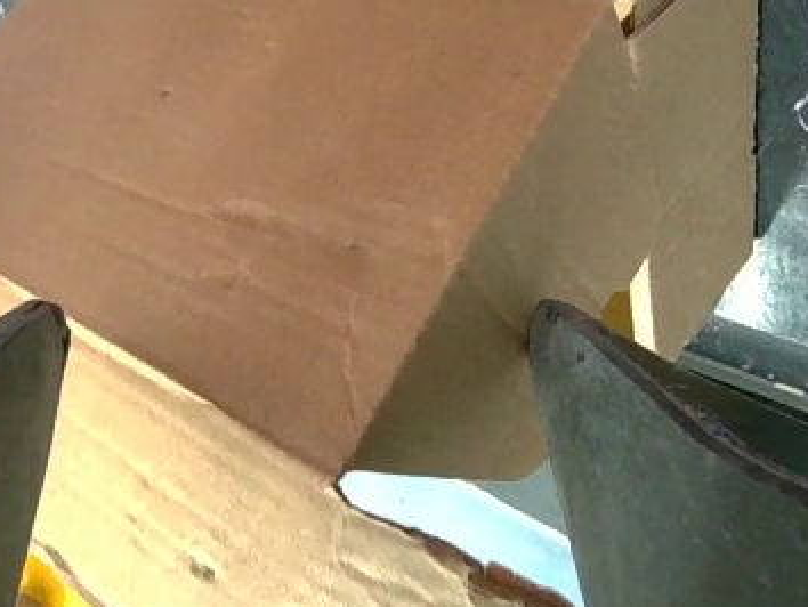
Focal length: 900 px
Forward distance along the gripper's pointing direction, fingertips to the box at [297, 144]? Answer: 3.3 cm
